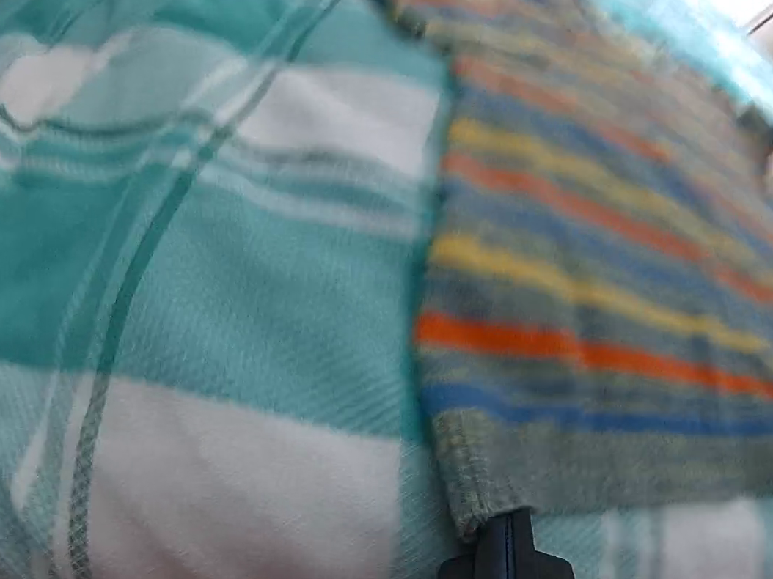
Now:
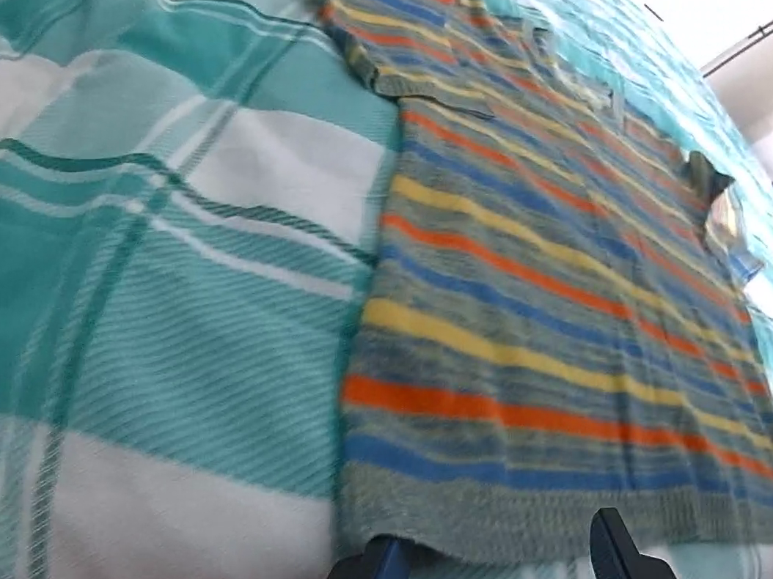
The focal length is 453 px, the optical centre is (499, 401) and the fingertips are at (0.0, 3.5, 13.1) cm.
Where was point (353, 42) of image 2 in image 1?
[395, 0]
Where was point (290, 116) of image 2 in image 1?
[339, 69]
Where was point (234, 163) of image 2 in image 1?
[284, 115]
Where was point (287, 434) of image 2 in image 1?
[352, 372]
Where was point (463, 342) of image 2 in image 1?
[538, 279]
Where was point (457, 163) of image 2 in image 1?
[515, 109]
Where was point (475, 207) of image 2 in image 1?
[539, 149]
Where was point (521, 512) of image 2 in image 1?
[603, 456]
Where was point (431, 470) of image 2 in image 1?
[510, 412]
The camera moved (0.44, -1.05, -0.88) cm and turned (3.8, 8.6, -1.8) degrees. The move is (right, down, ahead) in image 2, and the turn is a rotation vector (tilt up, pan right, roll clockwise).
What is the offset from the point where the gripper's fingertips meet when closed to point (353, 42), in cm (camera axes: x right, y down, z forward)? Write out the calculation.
Same point in image 1: (395, 0)
Lens distortion: too large to triangulate
Depth ≈ 19.3 cm
Right of the camera ≈ -8.6 cm
Down from the camera ≈ -21.1 cm
From the fingertips = (right, down, depth) − fingertips = (-8.6, -21.1, 19.3) − (0.0, 3.5, 13.1) = (-8.6, -24.6, 6.2) cm
Is that point where the fingertips would close? no
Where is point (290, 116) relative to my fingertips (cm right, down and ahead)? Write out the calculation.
Same point in image 1: (339, 69)
Lens distortion: too large to triangulate
Depth ≈ 16.0 cm
Right of the camera ≈ -9.5 cm
Down from the camera ≈ -13.0 cm
From the fingertips = (right, down, depth) − fingertips = (-9.5, -13.0, 16.0) − (0.0, 3.5, 13.1) = (-9.5, -16.5, 2.9) cm
Is that point where the fingertips would close? no
